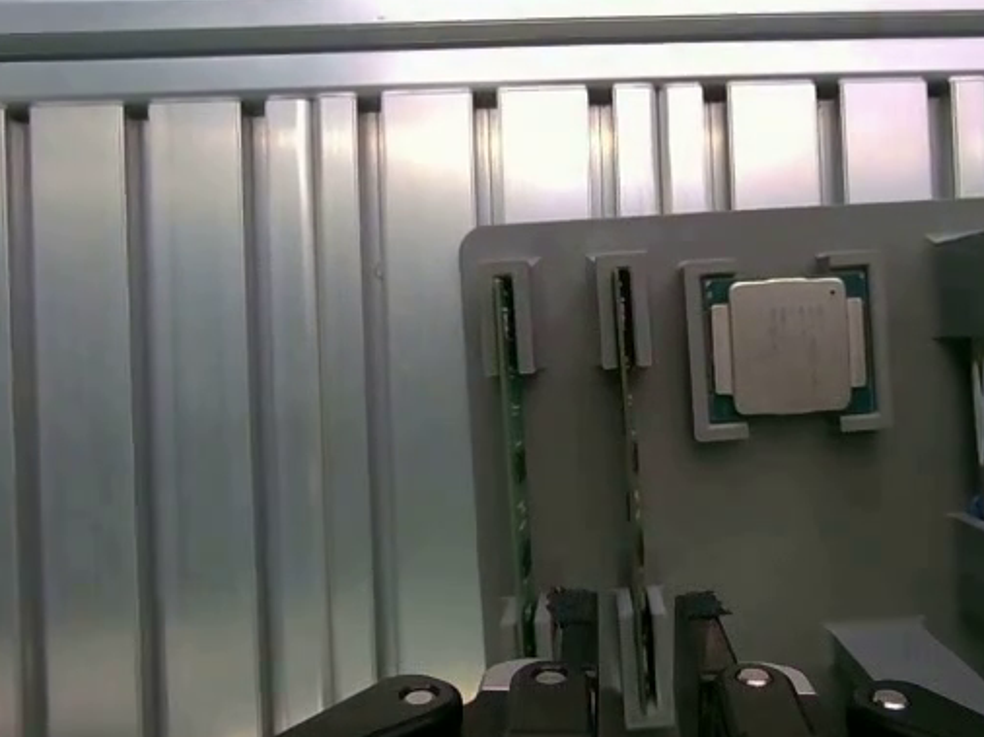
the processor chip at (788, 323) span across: 4 cm.
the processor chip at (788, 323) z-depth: 24 cm.
